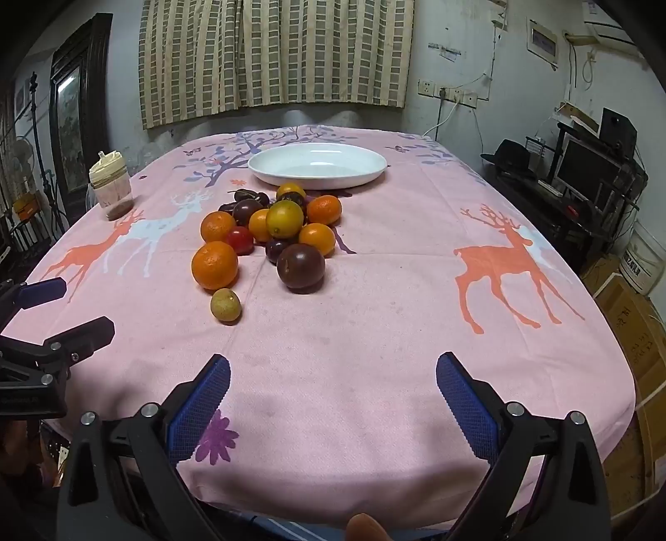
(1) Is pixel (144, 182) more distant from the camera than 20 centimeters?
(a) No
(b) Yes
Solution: b
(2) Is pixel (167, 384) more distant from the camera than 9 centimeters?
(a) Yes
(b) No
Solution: a
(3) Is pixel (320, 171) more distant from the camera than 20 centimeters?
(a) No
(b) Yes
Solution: b
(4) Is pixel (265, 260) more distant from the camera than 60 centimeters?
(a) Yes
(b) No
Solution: b
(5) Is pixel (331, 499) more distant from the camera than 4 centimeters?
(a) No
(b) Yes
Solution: b
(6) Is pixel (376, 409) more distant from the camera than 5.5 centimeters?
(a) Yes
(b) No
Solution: a
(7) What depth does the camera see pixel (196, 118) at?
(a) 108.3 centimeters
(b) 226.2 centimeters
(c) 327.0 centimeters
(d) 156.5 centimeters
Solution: a
